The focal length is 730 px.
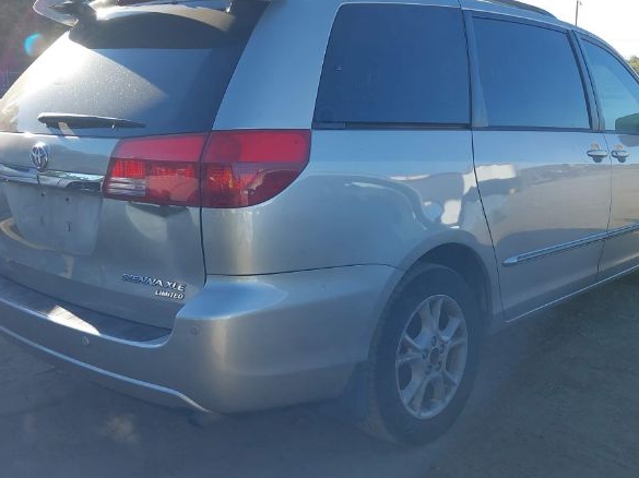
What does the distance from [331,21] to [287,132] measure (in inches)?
22.3

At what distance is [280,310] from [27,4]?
40.8 metres

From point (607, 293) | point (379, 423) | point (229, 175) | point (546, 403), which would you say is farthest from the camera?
point (607, 293)

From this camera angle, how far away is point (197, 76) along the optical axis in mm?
2639

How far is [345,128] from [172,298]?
0.90 m

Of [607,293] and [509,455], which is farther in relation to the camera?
[607,293]

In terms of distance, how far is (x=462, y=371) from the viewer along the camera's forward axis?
338 centimetres

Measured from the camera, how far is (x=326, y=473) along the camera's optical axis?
311 cm

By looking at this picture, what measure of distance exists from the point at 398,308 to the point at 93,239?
1.21 metres

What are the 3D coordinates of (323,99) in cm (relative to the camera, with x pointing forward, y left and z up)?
(274, -2, 52)

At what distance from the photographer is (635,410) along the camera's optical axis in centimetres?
360

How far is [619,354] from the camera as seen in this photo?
14.2ft

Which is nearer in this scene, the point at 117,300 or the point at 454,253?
the point at 117,300

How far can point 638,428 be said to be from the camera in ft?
11.2

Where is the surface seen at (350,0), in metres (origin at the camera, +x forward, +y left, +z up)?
(2.95, -0.12, 0.97)

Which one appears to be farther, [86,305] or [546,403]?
[546,403]

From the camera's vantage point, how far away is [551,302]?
4024mm

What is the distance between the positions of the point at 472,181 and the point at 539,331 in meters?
1.91

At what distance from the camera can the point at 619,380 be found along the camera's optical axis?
3950 mm

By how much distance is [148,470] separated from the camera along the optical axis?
10.2 ft

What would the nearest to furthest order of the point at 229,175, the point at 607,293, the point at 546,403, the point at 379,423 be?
the point at 229,175, the point at 379,423, the point at 546,403, the point at 607,293

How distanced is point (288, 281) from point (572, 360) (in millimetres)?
2378

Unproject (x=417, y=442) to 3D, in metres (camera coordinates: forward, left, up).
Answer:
(3.18, -0.43, -0.89)
